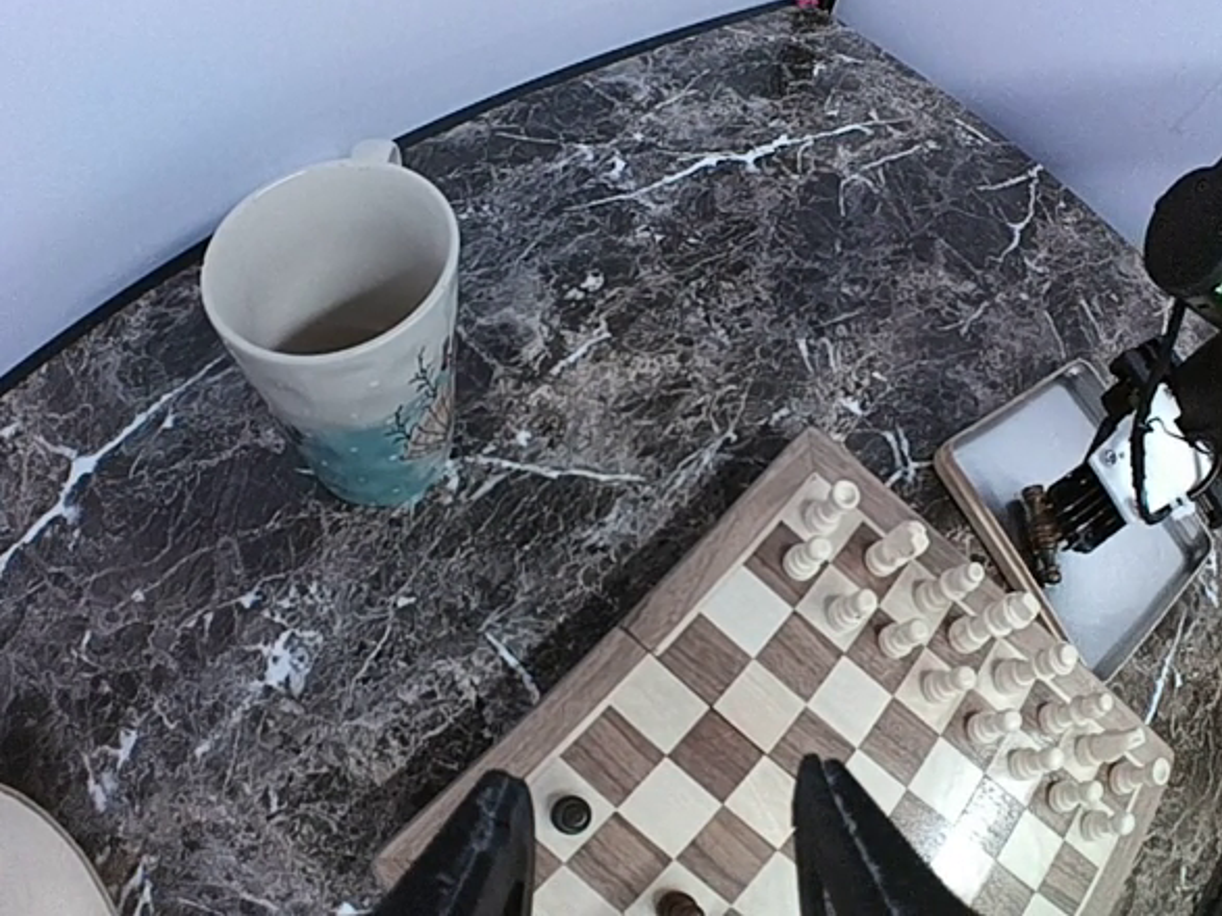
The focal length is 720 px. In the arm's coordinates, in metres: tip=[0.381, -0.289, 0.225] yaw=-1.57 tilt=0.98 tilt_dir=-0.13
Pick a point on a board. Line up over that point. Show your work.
Board: at (681, 727)
Where the gripper would land: (575, 809)
Error right in the image: about 0.043 m
Error up in the image: about 0.034 m
Image right, in the arm's axes = (cos(yaw), sin(yaw)) = (cos(-1.57), sin(-1.57)) = (0.001, -1.000)
Image up, in the arm's axes = (-sin(yaw), cos(yaw)) = (1.000, 0.001)
Move = error right * image right + error up * image up = 0.043 * (0.001, -1.000) + 0.034 * (1.000, 0.001) = (0.034, -0.043) m
New position = tip + move = (0.381, -0.289) + (0.034, -0.043) = (0.415, -0.332) m
Distance to move = sqrt(0.034^2 + (-0.043)^2) = 0.055 m
Lined up before the move (within 0.02 m)? 0.055 >= 0.02, so no
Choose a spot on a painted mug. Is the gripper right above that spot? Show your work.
Painted mug: at (329, 269)
Where the gripper would land: (575, 809)
Error right in the image: about -0.115 m
Error up in the image: about 0.194 m
Image right, in the arm's axes = (cos(yaw), sin(yaw)) = (cos(-1.57), sin(-1.57)) = (0.001, -1.000)
Image up, in the arm's axes = (-sin(yaw), cos(yaw)) = (1.000, 0.001)
Move = error right * image right + error up * image up = -0.115 * (0.001, -1.000) + 0.194 * (1.000, 0.001) = (0.194, 0.115) m
New position = tip + move = (0.381, -0.289) + (0.194, 0.115) = (0.575, -0.174) m
Distance to move = sqrt(0.194^2 + 0.115^2) = 0.226 m
Lined up (within 0.02 m)? 0.226 >= 0.02, so no
